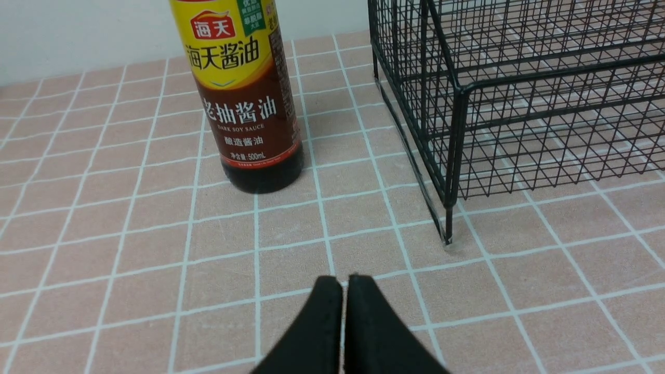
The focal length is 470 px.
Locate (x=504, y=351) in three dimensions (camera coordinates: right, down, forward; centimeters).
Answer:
(9.6, 9.0, 26.6)

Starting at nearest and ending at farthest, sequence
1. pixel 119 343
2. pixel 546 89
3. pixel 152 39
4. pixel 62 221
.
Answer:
pixel 119 343 → pixel 62 221 → pixel 546 89 → pixel 152 39

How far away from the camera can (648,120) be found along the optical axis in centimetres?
40.7

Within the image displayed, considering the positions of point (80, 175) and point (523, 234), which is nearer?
point (523, 234)

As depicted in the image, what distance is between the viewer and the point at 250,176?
0.366 metres

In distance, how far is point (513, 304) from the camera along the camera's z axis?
0.288 meters

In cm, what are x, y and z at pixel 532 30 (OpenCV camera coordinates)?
(22.5, -18.5, 53.7)

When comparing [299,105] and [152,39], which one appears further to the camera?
[152,39]

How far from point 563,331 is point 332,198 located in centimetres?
18.3

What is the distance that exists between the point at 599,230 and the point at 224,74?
10.81 inches

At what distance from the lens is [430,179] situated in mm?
375

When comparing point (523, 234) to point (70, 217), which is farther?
point (70, 217)

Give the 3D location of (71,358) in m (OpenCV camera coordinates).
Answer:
(-0.159, 0.101, 0.285)

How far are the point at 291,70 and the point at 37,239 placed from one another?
0.304 m

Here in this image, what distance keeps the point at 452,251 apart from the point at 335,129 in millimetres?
177

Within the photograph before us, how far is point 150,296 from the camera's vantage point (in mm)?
315

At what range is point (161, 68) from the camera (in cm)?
56.2

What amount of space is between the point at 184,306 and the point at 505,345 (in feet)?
0.655

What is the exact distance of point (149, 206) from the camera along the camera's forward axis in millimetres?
383

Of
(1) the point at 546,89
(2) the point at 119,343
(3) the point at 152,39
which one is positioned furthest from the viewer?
(3) the point at 152,39

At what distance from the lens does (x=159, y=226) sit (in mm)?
365

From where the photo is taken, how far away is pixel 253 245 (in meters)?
0.342

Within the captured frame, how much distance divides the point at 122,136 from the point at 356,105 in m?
0.232
